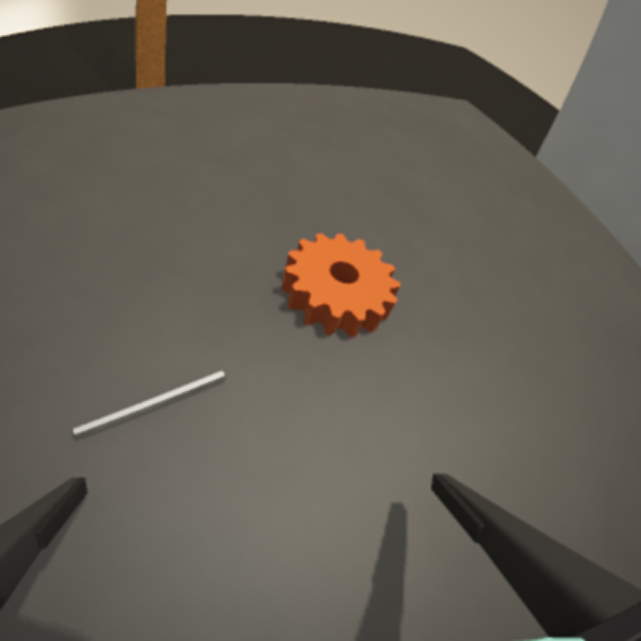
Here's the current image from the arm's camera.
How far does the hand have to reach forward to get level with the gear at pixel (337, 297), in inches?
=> 2
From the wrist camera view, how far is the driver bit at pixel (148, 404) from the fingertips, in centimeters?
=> 4
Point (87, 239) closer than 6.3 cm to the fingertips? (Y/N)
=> N
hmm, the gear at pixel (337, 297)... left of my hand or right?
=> right
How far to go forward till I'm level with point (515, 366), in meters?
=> 0.05
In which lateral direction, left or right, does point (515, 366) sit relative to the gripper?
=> right
